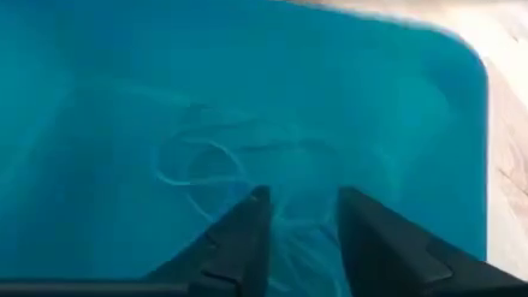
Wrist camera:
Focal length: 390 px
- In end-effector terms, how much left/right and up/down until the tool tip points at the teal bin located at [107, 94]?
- Slide 9 cm left and 1 cm up.
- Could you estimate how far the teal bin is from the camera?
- Around 20 cm.
